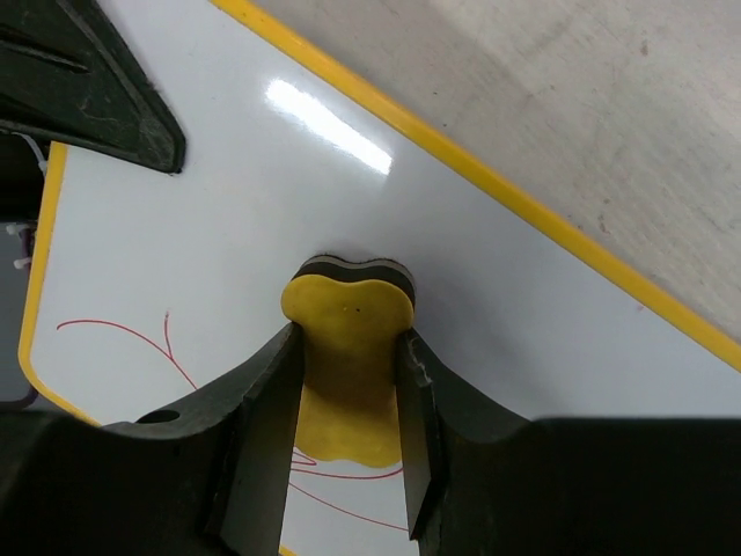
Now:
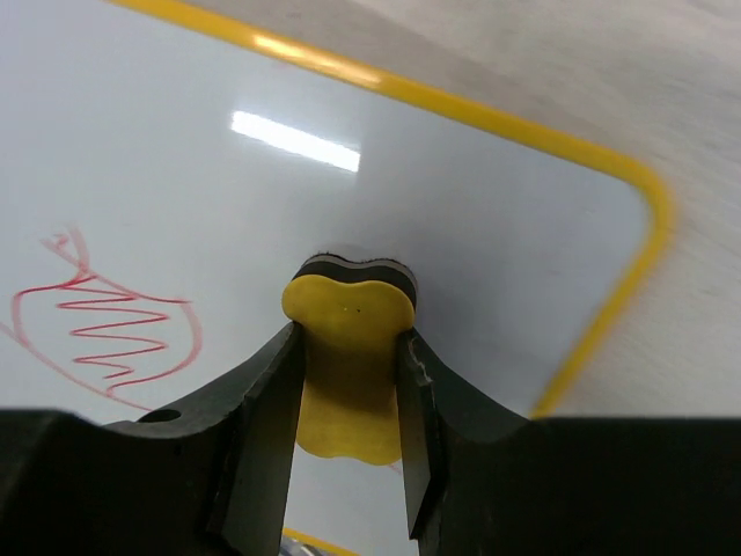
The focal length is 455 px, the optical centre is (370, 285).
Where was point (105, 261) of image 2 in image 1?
hidden
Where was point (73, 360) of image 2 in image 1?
hidden
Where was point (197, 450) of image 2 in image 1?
on the gripper
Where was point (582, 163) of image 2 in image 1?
out of view
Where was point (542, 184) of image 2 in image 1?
out of view
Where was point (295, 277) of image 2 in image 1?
moved
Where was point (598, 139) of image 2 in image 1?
out of view
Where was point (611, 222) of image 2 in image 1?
out of view
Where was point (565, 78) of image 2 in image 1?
out of view
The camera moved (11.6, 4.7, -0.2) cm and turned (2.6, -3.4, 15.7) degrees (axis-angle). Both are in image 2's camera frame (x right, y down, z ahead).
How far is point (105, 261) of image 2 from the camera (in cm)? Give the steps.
In image 1: hidden, so can't triangulate
Depth: about 17.0 cm
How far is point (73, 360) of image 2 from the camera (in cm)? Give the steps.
In image 1: hidden, so can't triangulate
Depth: about 19.9 cm
